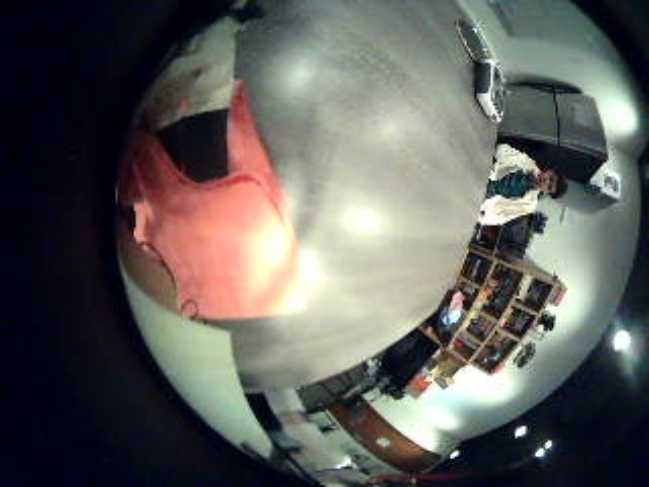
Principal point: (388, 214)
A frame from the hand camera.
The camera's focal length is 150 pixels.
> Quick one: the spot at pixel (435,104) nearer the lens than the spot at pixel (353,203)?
nope
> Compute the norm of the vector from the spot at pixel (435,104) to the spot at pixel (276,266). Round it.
31 centimeters
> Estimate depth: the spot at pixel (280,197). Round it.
11 centimeters
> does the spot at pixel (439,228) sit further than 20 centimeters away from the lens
yep
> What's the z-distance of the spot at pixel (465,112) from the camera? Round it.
28 centimeters
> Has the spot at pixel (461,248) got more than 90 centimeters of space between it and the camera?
nope
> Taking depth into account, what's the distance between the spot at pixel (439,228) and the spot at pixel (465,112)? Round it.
27 centimeters
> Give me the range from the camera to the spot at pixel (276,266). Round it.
12 centimeters
